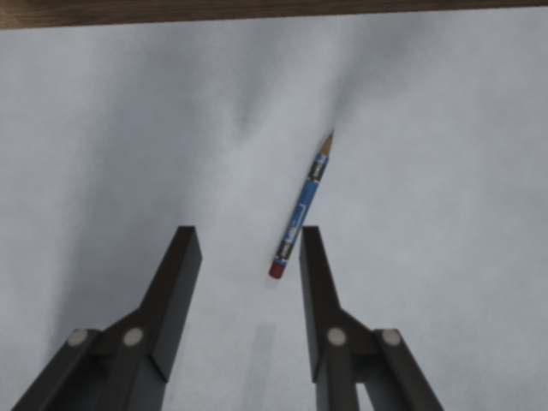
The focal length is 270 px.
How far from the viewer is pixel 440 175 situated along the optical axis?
0.558 feet

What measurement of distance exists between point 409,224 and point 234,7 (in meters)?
0.54

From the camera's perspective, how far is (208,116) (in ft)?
0.54

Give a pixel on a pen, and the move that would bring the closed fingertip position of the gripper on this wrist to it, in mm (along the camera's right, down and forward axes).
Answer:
[300,210], offset (27, -14, 40)

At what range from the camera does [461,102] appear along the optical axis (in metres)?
0.17

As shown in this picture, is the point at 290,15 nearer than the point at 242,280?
No

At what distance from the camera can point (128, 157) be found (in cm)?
16.5

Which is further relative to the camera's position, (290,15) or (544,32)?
(290,15)

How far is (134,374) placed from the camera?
66 mm

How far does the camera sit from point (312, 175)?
0.16 m

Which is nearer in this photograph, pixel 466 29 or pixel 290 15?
pixel 466 29

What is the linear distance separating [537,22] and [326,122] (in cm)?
15.0

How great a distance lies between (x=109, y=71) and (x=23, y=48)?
0.05 meters

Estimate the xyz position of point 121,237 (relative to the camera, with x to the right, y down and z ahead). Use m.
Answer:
(-0.095, 0.020, 0.166)

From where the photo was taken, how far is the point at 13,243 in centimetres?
16.4

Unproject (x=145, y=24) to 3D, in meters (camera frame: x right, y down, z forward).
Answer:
(-0.079, -0.112, 0.164)

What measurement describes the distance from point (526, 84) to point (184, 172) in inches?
8.85

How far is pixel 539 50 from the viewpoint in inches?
6.72
